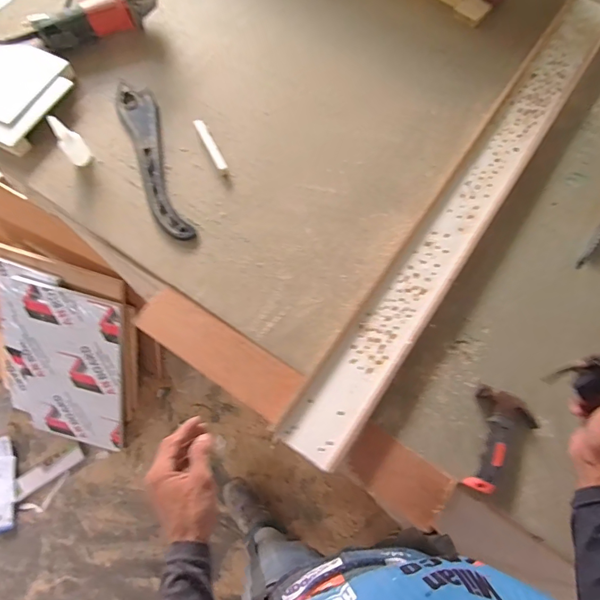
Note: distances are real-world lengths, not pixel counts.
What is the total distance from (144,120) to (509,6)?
821 millimetres

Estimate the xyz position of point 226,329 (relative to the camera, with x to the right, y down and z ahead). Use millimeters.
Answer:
(-122, 50, 694)

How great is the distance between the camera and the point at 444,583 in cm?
36.3

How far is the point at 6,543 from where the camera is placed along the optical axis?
1.27 m

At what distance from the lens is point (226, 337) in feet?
2.26

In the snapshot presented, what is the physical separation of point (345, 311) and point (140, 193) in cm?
42.9

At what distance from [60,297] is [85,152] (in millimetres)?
513

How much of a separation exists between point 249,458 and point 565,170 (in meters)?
1.15

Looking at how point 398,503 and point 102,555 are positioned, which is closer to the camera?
point 398,503

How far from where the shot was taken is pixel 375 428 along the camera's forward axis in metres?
0.62

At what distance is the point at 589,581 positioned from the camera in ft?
1.37

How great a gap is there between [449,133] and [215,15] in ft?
1.90

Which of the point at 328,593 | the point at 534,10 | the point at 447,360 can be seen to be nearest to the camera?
the point at 328,593

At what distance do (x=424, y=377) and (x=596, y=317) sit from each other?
32.2 cm

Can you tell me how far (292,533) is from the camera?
123.9 cm

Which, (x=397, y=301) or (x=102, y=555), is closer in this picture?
(x=397, y=301)

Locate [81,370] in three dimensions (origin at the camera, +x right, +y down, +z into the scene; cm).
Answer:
(-63.9, 21.0, 123.6)

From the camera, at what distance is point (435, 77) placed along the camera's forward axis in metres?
0.89

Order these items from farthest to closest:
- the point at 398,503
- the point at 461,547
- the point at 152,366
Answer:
the point at 152,366 → the point at 461,547 → the point at 398,503

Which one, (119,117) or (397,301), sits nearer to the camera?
(397,301)

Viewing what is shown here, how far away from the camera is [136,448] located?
1.37 meters

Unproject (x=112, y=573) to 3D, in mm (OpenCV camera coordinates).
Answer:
(-566, 830, 1249)

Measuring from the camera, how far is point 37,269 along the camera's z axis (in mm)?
1159
